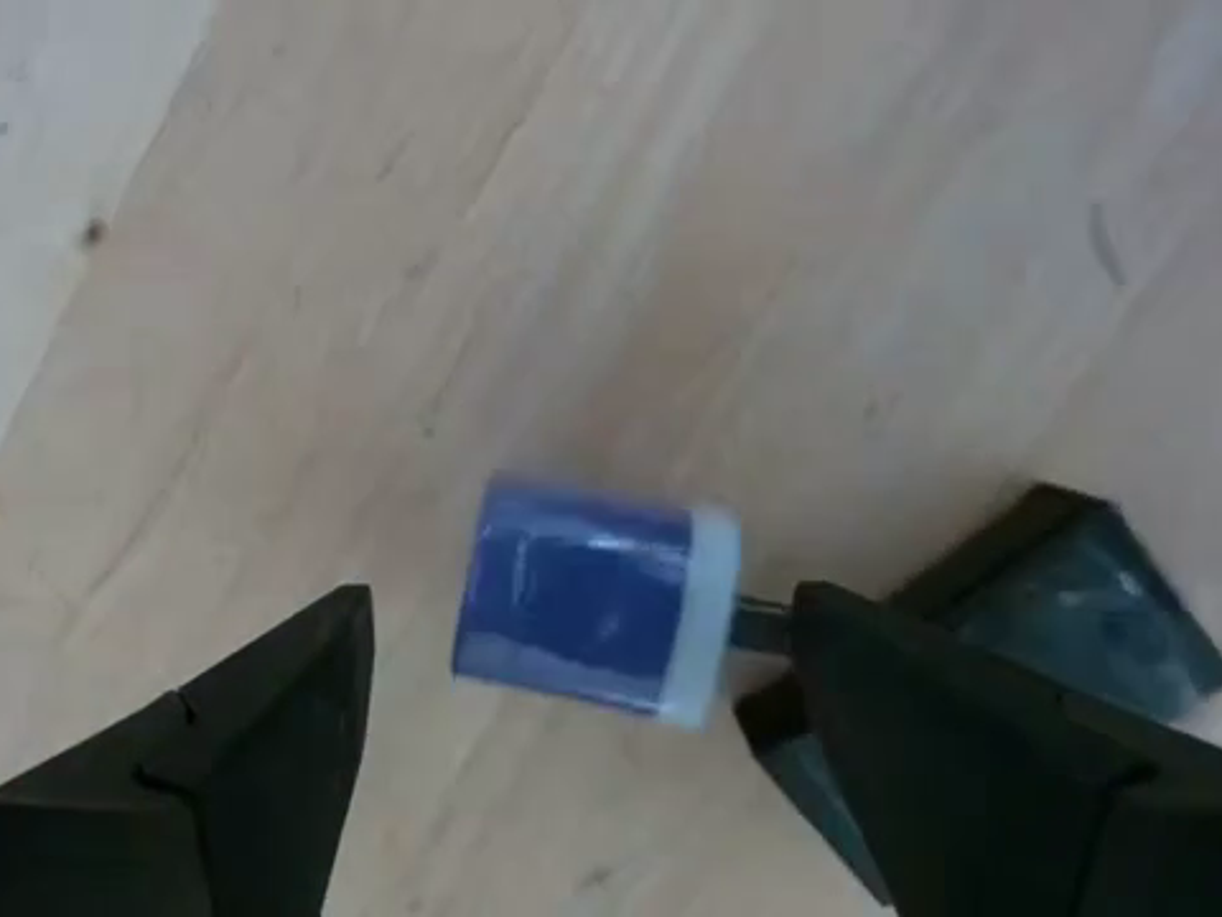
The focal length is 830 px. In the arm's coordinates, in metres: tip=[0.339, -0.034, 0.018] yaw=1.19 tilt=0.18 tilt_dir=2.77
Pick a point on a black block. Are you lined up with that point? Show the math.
Black block: pixel (1060, 612)
Going straight down, the gripper lands at: (579, 611)
Gap right in the image ≈ 0.069 m
Gap up in the image ≈ -0.004 m
Image right, in the arm's axes = (cos(yaw), sin(yaw)) = (cos(1.19), sin(1.19)) = (0.372, 0.928)
Image up, in the arm's axes = (-sin(yaw), cos(yaw)) = (-0.928, 0.372)
Move = gap right × image right + gap up × image up = 0.069 × (0.372, 0.928) + (-0.004) × (-0.928, 0.372) = (0.029, 0.063) m
Goal = tip + move = (0.339, -0.034) + (0.029, 0.063) = (0.368, 0.029) m
Distance to move = √(0.029² + 0.063²) = 0.069 m
Lined up (within 0.02 m)? 0.069 ≥ 0.02, so no
